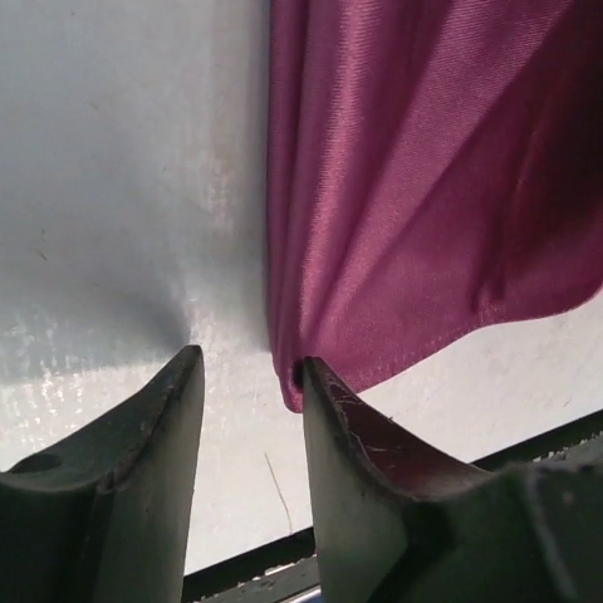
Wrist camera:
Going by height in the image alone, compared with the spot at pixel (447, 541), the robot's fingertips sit higher.
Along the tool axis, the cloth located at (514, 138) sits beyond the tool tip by 55 millimetres.
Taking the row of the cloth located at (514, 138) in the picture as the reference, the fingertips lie below it.
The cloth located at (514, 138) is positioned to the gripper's right.
